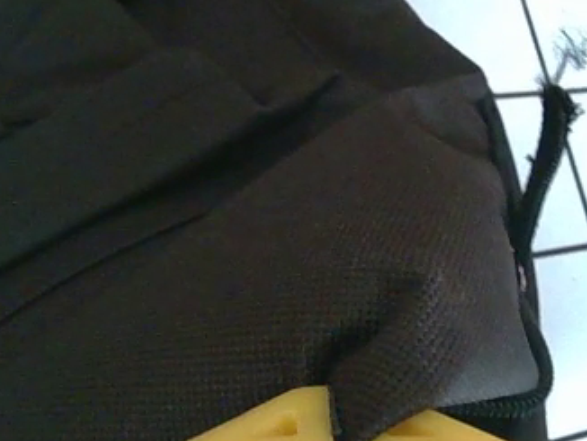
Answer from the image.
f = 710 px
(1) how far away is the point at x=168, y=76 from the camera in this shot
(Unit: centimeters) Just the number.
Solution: 32.3
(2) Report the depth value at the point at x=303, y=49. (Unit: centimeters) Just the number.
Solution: 34.6
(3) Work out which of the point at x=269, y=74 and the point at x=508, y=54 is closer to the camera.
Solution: point at x=269, y=74
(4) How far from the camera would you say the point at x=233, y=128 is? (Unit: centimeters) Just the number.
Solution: 31.5
